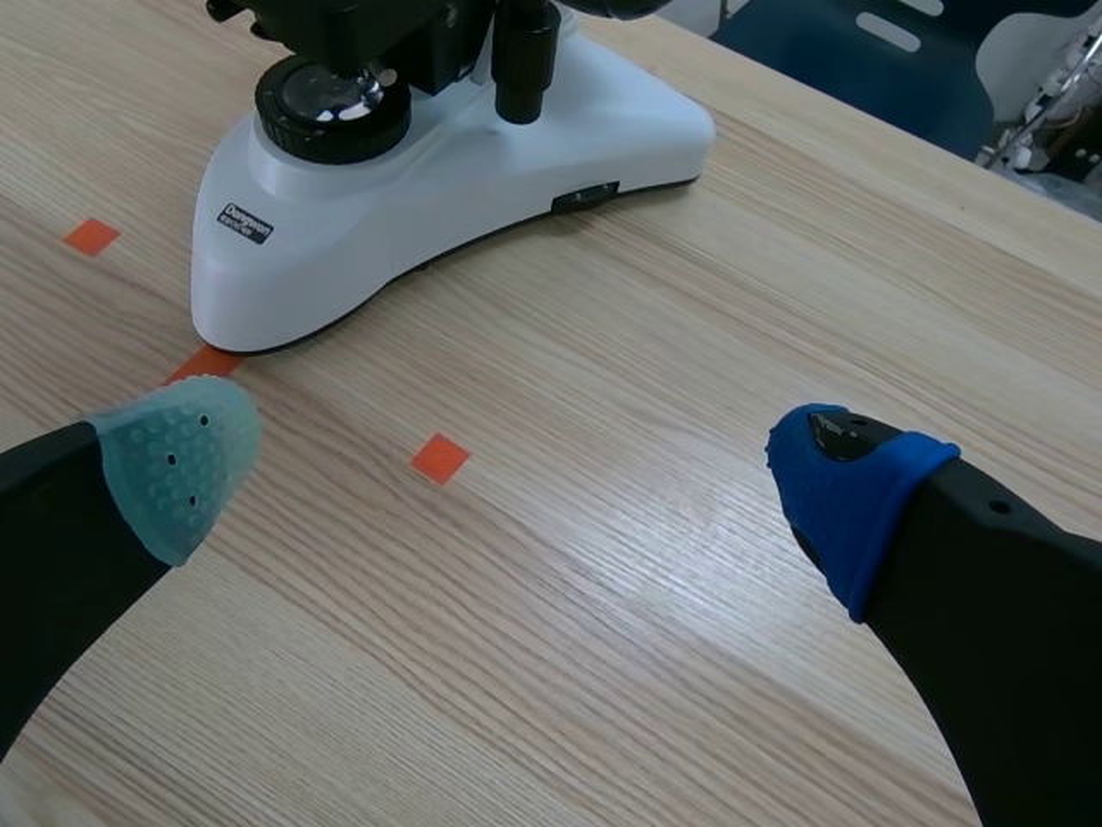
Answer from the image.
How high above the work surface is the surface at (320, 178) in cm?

~7.2 cm

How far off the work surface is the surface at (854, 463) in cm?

~20.0 cm

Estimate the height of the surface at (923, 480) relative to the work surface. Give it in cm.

~21.0 cm

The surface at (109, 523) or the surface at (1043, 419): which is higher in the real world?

The surface at (109, 523)

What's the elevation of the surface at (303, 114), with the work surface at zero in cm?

~9.0 cm

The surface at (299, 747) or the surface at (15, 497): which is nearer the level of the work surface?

The surface at (299, 747)

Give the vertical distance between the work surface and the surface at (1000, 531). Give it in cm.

~21.8 cm

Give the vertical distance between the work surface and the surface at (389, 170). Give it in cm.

~7.1 cm

